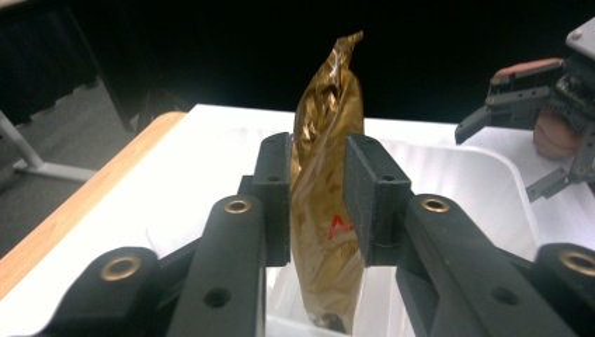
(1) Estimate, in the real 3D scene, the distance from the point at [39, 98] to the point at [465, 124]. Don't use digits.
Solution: Two hundred thirty-three centimetres.
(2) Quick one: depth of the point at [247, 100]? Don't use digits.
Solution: One hundred thirteen centimetres.
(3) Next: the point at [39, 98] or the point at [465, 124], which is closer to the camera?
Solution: The point at [465, 124].
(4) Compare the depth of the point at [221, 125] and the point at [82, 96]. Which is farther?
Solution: The point at [82, 96].
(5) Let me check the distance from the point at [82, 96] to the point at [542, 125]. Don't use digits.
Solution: Two hundred forty-eight centimetres.
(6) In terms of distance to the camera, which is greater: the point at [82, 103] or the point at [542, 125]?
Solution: The point at [82, 103].
